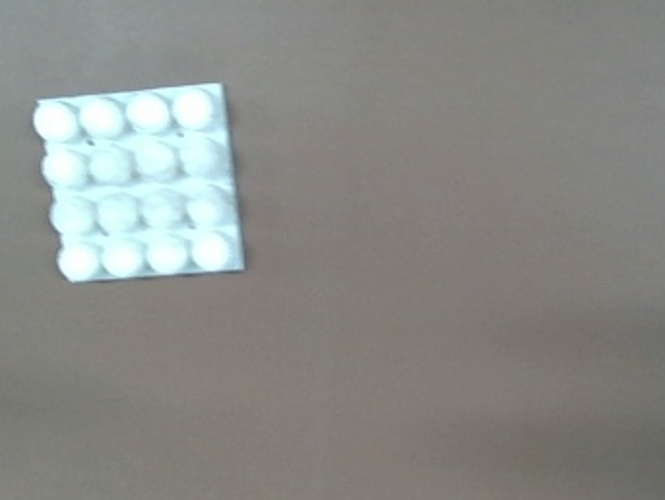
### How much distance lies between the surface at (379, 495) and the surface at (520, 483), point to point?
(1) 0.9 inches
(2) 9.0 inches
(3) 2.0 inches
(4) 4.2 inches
(4)

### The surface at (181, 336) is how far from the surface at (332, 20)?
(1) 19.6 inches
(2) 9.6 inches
(2)

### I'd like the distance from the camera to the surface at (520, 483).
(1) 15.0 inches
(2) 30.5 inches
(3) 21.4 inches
(3)

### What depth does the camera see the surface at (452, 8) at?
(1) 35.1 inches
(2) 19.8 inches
(2)

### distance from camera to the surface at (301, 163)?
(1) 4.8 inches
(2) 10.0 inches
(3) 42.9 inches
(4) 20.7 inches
(4)

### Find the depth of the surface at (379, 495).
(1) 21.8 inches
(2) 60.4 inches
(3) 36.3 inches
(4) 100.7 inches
(1)

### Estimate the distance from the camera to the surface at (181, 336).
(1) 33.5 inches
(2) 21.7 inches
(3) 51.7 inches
(2)

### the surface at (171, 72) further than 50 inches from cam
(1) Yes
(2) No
(2)

